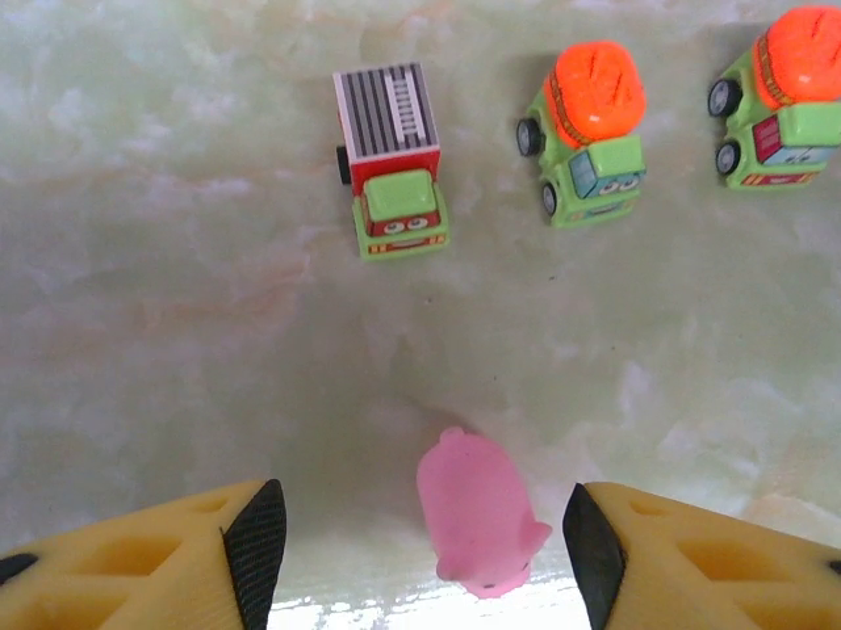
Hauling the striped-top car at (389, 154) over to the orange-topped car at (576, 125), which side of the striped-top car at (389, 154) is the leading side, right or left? Right.
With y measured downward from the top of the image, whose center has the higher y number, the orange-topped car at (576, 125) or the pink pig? The pink pig.
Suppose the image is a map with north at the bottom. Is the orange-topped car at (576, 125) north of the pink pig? No.
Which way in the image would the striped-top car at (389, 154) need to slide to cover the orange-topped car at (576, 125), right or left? Right.
